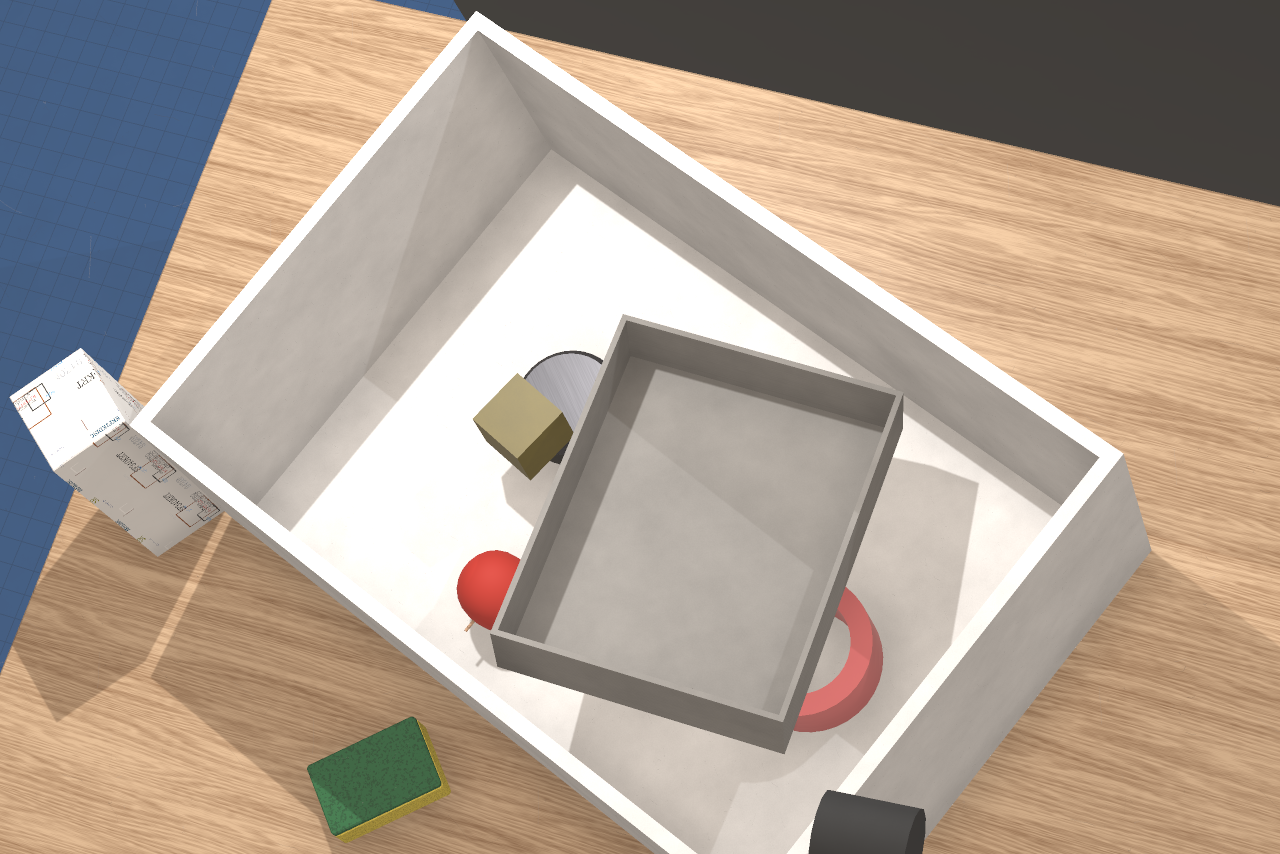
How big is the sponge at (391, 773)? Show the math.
Actual span ≈ 9.5 cm
Edge pixels: (321, 807), (435, 753)
Span in the image = √((435 − 321)² + (807 − 753)²) = 126 px
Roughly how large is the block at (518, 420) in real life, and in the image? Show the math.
Actual span ≈ 6.4 cm
Edge pixels: (494, 397), (553, 455)
Span in the image = √((553 − 494)² + (455 − 397)²) = 83 px
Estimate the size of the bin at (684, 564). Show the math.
Actual span ≈ 28.5 cm
Edge pixels: (632, 707), (761, 353)
Span in the image = √((761 − 632)² + (707 − 353)²) = 377 px
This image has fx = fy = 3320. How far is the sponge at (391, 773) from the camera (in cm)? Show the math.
Distance = focal length × actual span / span in the image = 3320 × 9.5 / 126 = 250.3 cm
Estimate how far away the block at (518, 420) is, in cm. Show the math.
Distance = focal length × actual span / span in the image = 3320 × 6.4 / 83 = 256.0 cm
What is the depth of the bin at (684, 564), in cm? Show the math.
Distance = focal length × actual span / span in the image = 3320 × 28.5 / 377 = 251.0 cm
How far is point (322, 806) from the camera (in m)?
2.490
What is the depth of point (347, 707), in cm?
254.6
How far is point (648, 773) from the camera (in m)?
2.470
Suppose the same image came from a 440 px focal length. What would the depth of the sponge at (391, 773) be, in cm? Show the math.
Distance = focal length × actual span / span in the image = 440 × 9.5 / 126 = 33.2 cm
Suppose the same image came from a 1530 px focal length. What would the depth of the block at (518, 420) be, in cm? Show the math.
Distance = focal length × actual span / span in the image = 1530 × 6.4 / 83 = 118.0 cm
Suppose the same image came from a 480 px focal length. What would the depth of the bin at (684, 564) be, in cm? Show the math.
Distance = focal length × actual span / span in the image = 480 × 28.5 / 377 = 36.3 cm
